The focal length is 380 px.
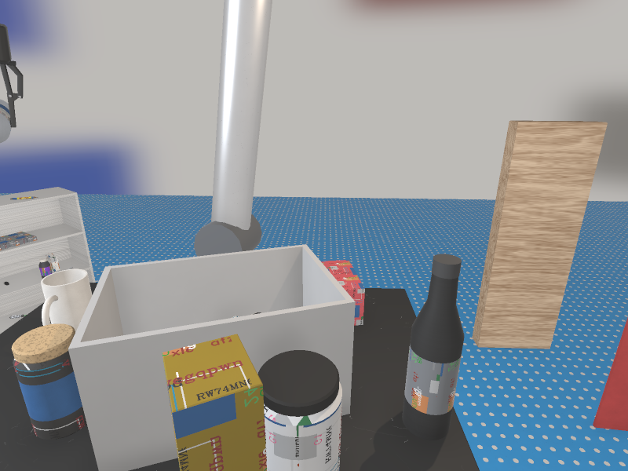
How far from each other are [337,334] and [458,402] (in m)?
1.51

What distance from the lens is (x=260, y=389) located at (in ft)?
0.96

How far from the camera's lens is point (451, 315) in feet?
1.40

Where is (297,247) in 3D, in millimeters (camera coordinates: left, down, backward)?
(26, 20, -621)

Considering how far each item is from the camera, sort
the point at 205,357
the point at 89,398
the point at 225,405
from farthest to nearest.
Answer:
the point at 89,398, the point at 205,357, the point at 225,405

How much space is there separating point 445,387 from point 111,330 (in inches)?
16.96

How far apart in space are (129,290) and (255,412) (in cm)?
34.9

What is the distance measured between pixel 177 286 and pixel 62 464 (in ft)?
0.81

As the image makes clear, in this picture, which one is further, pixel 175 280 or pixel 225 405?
pixel 175 280

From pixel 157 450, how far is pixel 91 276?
6.282ft

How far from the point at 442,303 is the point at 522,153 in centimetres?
158.2

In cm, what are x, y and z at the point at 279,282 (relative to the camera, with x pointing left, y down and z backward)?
(5.7, 7.9, -63.2)

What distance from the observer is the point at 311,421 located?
0.34 m

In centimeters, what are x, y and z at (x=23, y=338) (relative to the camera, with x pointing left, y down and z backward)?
(34.4, 12.2, -45.1)

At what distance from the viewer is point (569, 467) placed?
1397 millimetres

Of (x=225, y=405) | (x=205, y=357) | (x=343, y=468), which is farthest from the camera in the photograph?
(x=343, y=468)

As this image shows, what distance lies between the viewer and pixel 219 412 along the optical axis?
0.28m

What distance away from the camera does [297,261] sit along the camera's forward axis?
629 mm

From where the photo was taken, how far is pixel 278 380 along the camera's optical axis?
1.191 feet

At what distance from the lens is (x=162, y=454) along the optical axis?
1.438 ft

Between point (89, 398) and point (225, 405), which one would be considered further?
point (89, 398)

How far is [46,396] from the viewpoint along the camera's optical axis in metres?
0.44
